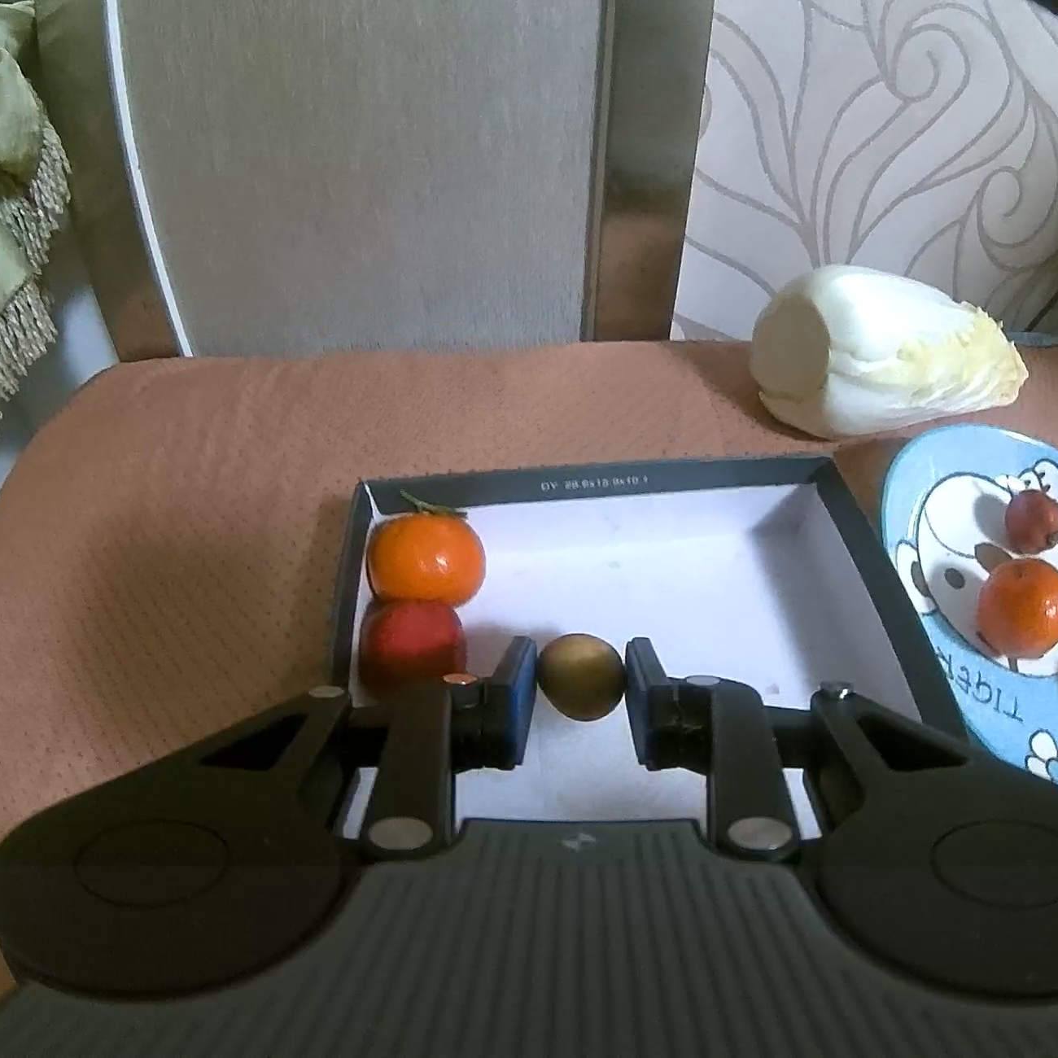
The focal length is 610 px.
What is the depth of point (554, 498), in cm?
20.5
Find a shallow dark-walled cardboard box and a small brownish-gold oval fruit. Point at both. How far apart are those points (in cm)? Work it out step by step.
Shallow dark-walled cardboard box: at (860, 554), depth: about 19.3 cm
Small brownish-gold oval fruit: at (581, 676), depth: about 13.7 cm
Difference across the image: about 9.8 cm
Depth difference = 19.3 - 13.7 = 5.6 cm
Total distance = sqrt(difference across the image^2 + depth difference^2) = sqrt(9.8^2 + 5.6^2) = 11.3 cm
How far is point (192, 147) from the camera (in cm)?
24.3
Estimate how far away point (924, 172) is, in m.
0.36
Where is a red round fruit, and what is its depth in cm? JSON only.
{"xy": [413, 648], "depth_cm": 16.1}
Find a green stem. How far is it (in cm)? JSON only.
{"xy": [431, 508], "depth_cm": 19.7}
